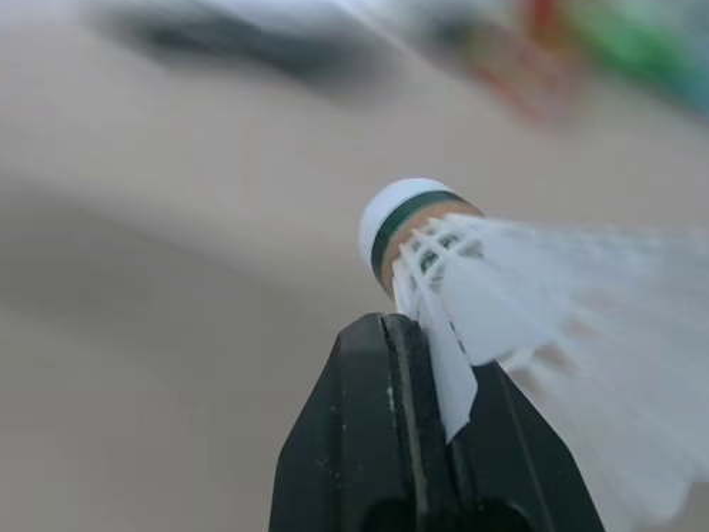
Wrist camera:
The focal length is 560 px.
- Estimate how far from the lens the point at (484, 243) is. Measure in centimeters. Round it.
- Its depth is about 11 centimeters.
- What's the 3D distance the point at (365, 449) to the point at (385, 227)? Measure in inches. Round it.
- 2 inches
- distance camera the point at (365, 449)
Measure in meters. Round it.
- About 0.06 meters from the camera.
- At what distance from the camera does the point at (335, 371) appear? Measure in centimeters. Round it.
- Approximately 7 centimeters.
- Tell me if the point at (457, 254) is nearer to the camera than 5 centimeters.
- No
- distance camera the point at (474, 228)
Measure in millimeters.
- Roughly 109 millimeters from the viewpoint.
